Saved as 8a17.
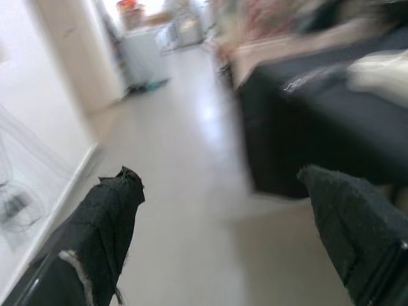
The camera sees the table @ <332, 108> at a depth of 38.4 cm.
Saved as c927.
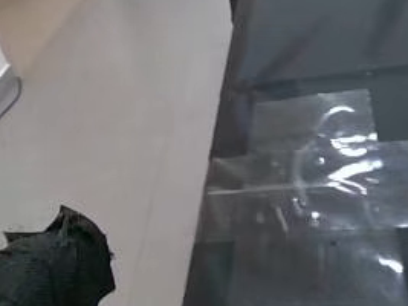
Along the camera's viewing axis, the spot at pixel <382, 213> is 22.7 cm out.
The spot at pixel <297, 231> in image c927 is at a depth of 23.0 cm.
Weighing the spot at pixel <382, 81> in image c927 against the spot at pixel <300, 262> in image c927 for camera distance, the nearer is the spot at pixel <300, 262> in image c927.
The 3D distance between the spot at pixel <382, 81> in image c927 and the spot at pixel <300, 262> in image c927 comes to 13.1 cm.
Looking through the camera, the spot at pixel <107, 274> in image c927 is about 10.6 cm away.
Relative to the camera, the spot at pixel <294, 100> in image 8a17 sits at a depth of 47.6 cm.
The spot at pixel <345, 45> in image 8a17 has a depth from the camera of 73.8 cm.
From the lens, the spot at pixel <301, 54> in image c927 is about 35.6 cm away.
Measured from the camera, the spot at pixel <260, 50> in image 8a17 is 100.0 cm away.
